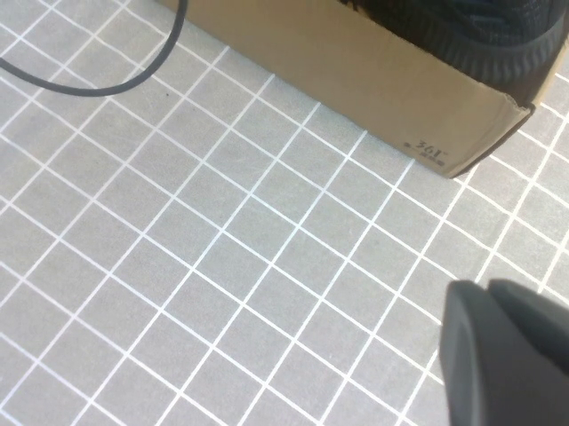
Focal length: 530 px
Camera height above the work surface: 41.3 centimeters.
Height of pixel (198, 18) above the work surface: 1.6 centimeters.
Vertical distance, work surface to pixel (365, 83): 6.7 centimeters.
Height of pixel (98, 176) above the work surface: 0.0 centimeters.
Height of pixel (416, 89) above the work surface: 9.3 centimeters.
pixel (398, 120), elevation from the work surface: 4.6 centimeters.
